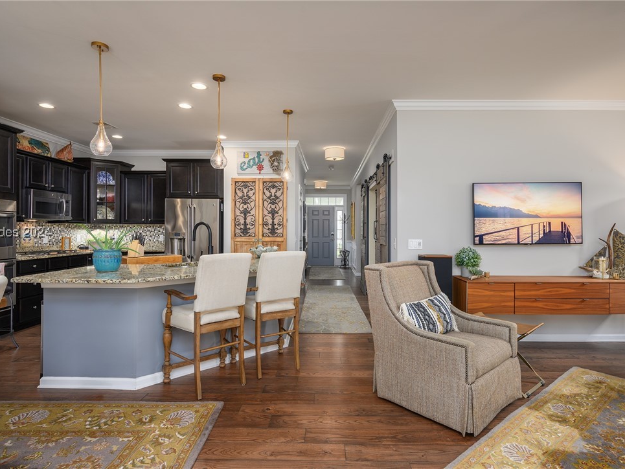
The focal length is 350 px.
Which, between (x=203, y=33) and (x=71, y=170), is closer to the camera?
(x=203, y=33)

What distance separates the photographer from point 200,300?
254 centimetres

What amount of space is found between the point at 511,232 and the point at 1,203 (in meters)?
5.79

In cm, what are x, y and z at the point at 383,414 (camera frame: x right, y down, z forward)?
(47, 120, 234)

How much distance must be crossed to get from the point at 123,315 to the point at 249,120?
2.99 m

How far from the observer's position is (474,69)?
125 inches

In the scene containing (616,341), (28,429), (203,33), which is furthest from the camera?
(616,341)

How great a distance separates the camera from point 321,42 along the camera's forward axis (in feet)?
8.93

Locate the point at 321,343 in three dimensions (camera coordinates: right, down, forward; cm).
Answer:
(10, 120, 384)

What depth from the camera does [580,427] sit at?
84.1 inches

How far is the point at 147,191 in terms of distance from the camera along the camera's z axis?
6201 mm

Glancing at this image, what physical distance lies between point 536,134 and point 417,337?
10.1 ft

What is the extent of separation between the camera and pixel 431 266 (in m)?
2.88

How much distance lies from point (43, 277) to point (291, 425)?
6.80ft

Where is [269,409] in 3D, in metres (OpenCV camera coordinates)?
(-0.30, 1.21, 2.42)

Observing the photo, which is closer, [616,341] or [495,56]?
[495,56]

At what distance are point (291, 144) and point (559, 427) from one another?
4.98m

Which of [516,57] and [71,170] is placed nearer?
[516,57]

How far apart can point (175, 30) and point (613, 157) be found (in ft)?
15.2

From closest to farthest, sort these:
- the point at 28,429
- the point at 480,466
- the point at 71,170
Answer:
the point at 480,466 < the point at 28,429 < the point at 71,170

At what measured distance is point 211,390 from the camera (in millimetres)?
2706

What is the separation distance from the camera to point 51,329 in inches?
109

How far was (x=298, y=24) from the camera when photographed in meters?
2.49
